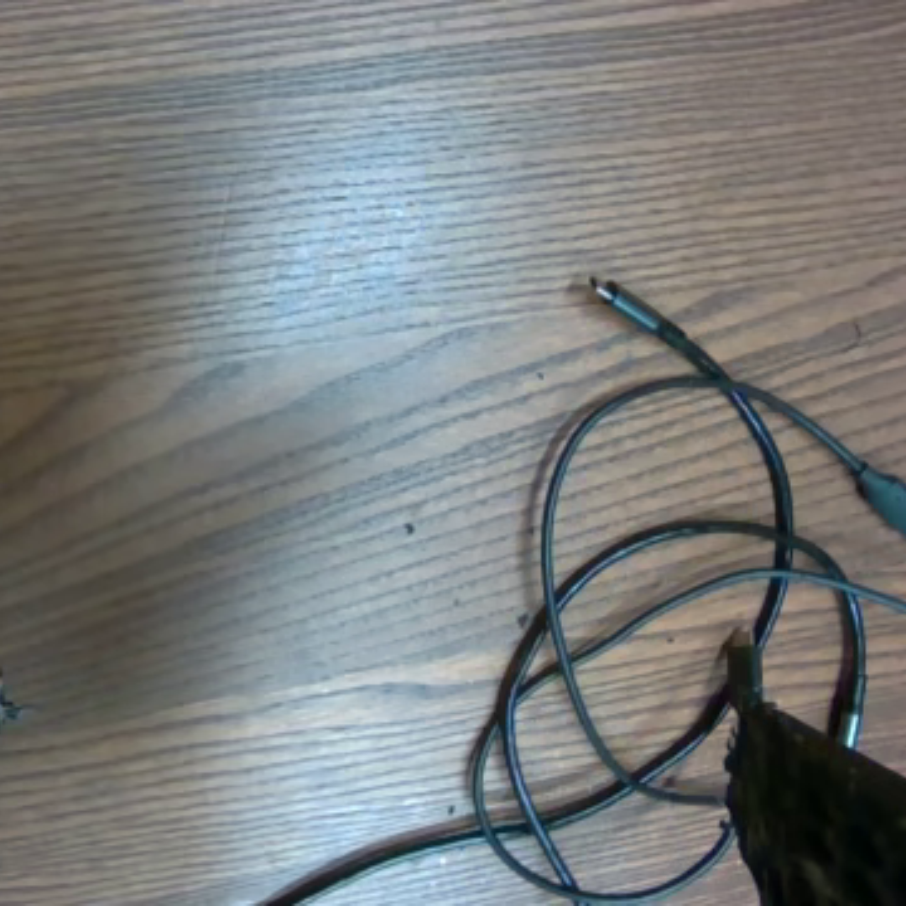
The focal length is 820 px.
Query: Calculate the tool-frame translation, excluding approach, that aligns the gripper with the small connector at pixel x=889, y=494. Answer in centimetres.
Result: It's 21.0cm to the right and 8.0cm down in the gripper's frame.
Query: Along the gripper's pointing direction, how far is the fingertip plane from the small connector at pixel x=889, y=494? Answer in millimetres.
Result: Around 205mm to go.
